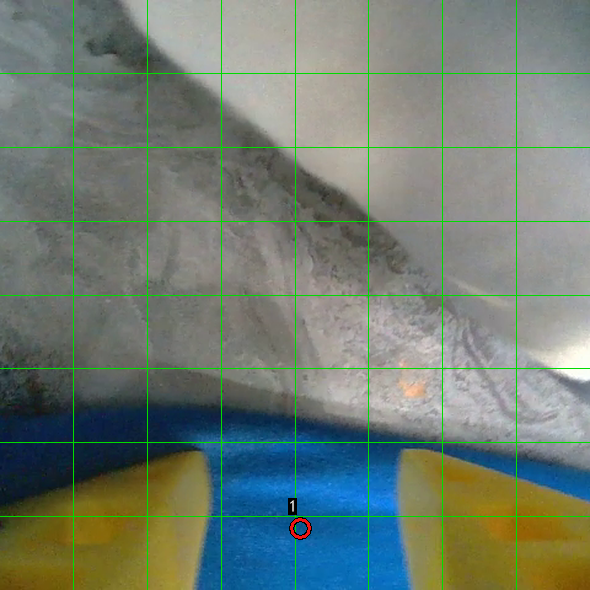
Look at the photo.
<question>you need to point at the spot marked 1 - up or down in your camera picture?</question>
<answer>down</answer>
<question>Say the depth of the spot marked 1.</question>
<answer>11.1 centimeters</answer>
